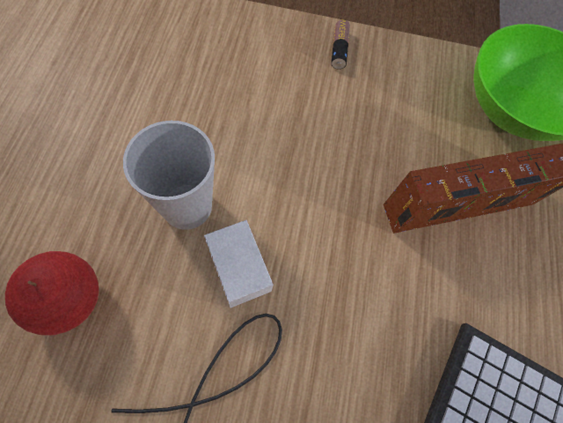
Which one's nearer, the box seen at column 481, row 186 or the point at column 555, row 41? The box seen at column 481, row 186
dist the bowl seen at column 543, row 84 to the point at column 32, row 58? Approximately 69.0 centimeters
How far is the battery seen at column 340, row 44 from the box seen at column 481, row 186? Approximately 27.3 centimeters
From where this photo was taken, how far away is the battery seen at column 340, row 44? Approximately 53.6 centimeters
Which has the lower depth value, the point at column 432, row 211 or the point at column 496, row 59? The point at column 432, row 211
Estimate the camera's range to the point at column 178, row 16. Approximately 56.1 centimeters
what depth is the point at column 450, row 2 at Approximately 152.2 centimeters
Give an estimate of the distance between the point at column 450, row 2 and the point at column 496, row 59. Approximately 120.0 centimeters
